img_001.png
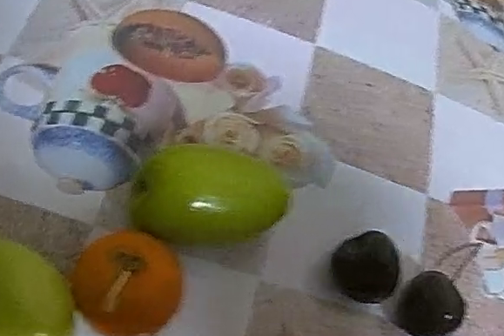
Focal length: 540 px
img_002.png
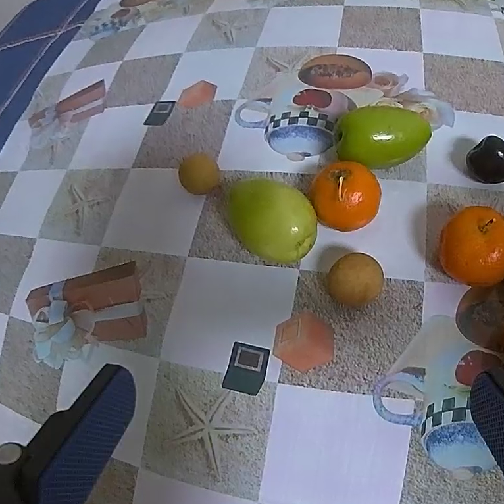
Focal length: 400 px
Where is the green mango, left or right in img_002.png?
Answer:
Right
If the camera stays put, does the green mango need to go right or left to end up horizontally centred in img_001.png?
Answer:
Right
